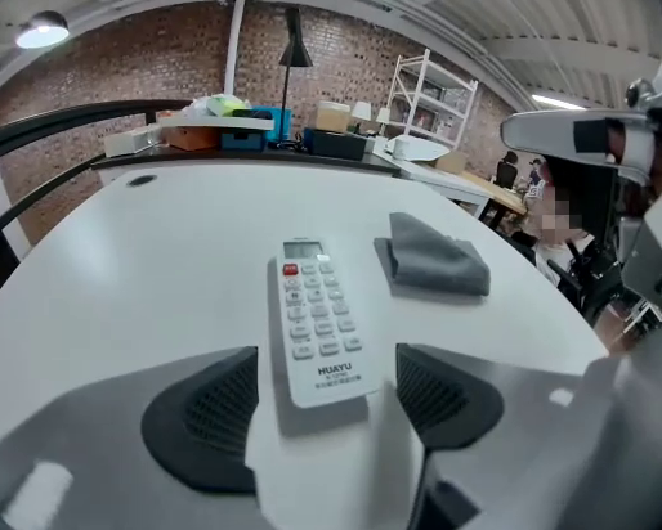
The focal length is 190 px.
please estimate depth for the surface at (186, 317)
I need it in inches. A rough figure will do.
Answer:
4 in.
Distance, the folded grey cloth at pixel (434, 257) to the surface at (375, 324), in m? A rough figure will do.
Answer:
0.10 m.
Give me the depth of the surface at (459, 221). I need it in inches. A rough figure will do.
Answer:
14 in.
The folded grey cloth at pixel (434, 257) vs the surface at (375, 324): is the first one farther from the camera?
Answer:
Yes.
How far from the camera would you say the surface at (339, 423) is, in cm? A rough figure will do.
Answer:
9 cm.
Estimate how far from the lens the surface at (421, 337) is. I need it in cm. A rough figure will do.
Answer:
14 cm.
